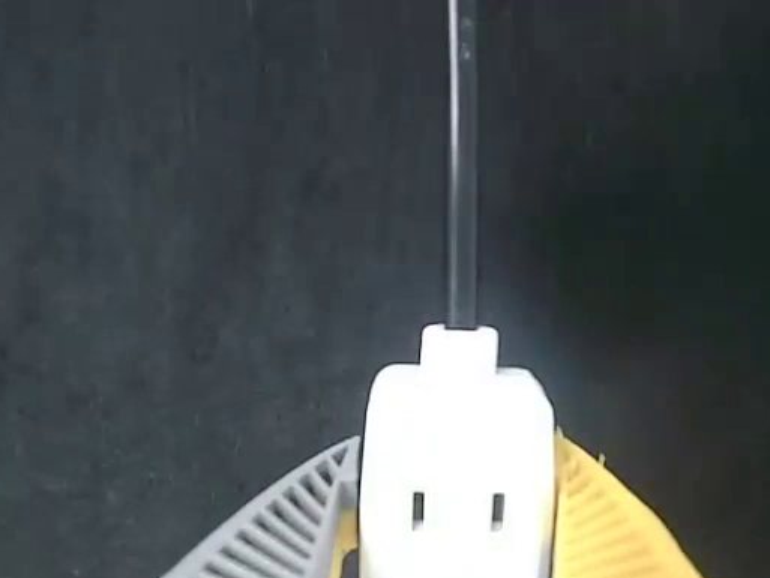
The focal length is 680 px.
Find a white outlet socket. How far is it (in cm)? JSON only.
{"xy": [454, 518], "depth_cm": 11.6}
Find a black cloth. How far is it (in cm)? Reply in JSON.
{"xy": [137, 227], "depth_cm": 18.7}
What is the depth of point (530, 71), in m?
0.174
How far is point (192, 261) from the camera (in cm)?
19.0
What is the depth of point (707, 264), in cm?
19.0
